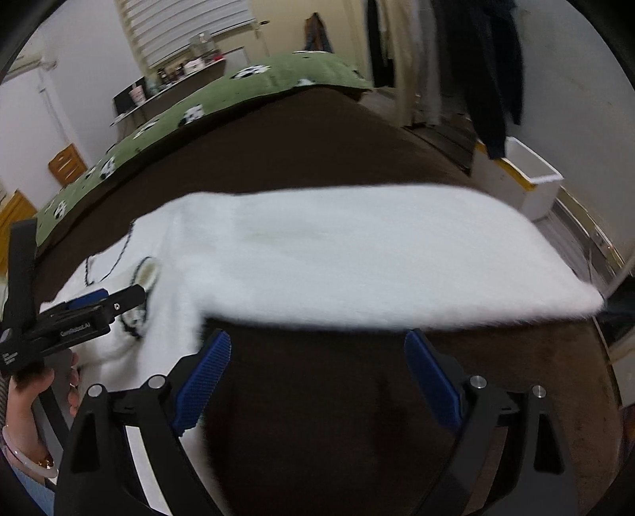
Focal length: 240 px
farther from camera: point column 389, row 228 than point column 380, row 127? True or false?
False
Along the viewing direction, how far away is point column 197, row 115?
55.0 cm
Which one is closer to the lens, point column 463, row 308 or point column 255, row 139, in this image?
Point column 463, row 308
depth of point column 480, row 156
70.7 cm
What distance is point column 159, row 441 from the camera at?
4.3 cm
